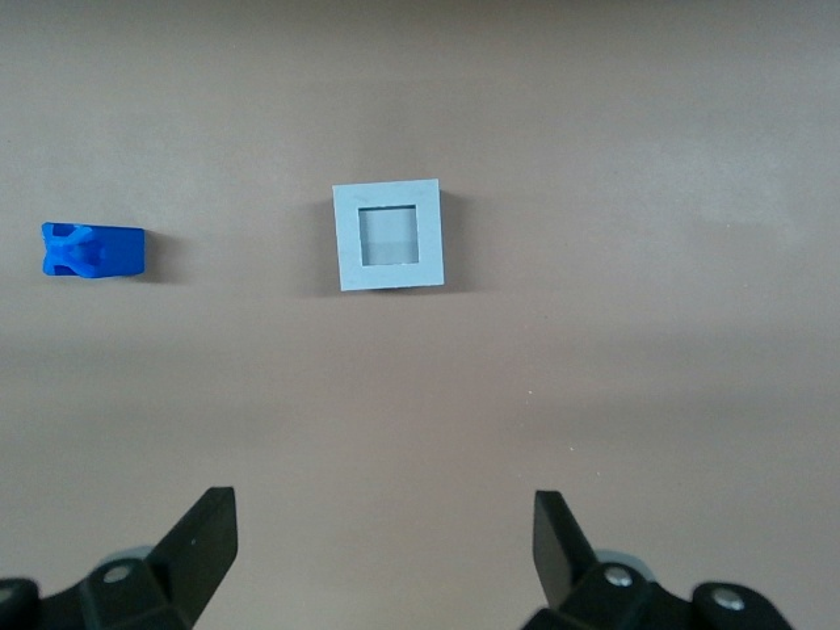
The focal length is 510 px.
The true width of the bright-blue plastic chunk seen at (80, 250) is 4.5 cm.
